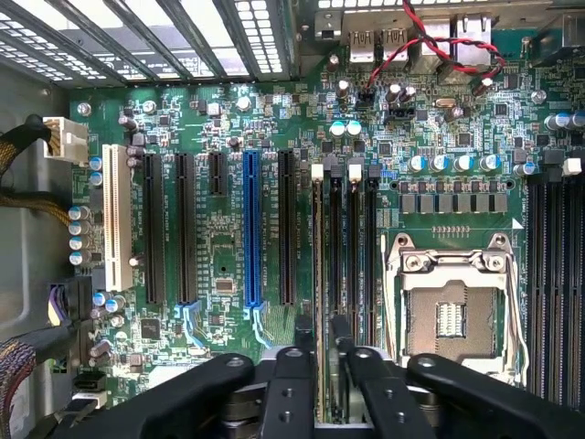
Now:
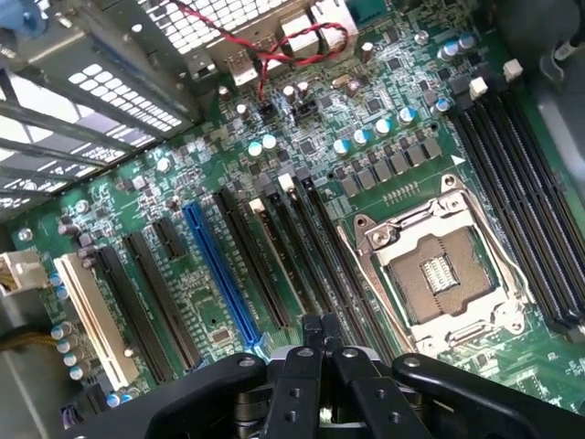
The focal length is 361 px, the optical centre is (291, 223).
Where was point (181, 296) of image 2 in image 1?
[203, 232]
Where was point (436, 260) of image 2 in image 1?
[453, 306]
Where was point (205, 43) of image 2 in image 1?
[345, 7]
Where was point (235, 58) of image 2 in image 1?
[360, 35]
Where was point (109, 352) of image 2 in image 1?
[116, 253]
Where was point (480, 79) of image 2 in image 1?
[577, 160]
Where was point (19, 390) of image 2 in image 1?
[21, 250]
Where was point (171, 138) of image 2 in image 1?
[262, 82]
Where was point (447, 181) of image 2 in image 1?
[497, 239]
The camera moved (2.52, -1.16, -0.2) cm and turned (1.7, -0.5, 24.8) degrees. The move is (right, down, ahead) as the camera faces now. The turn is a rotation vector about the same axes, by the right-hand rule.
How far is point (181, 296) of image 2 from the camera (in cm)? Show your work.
Match in image 1: (203, 232)
Lens distortion: small
Without the rotation = (203, 232) rotated by (-1.7, 0.5, -24.8) degrees = (220, 278)
Parallax in x = 220 − 181 = 39 px
Pixels from centre = 220 − 291 = -71 px
Depth = (focal length × move right − pixels from centre × move ahead) / parallax = (361 × 2.52 − (-71) × (-0.2)) / 39 = (909.72 − 14.2) / 39 = 895.52 / 39 = 23.0 cm
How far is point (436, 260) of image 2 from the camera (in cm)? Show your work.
Match in image 1: (453, 306)
Lens distortion: small
Without the rotation = (453, 306) rotated by (-1.7, 0.5, -24.8) degrees = (480, 240)
Parallax in x = 480 − 436 = 44 px
Pixels from centre = 480 − 291 = 189 px
Depth = (focal length × move right − pixels from centre × move ahead) / parallax = (361 × 2.52 − 189 × (-0.2)) / 44 = (909.72 − (-37.8)) / 44 = 947.52 / 44 = 21.5 cm
